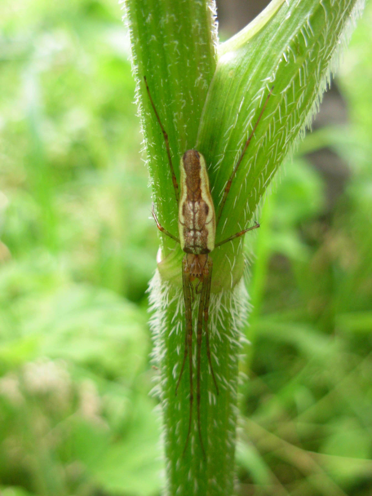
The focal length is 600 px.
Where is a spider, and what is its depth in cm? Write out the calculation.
Pixel: (197, 249)
Edge pixels: (147, 82), (182, 454)
Span in pixels = √((182 − 147)² + (454 − 82)²) = 374 px
Actual span ≈ 3.3 cm
Depth = focal length × actual span ÷ span in pixels = 600 × 3.3 ÷ 374 = 5.3 cm
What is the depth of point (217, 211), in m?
0.053
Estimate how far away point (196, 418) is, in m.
0.056
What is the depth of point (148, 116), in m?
0.049
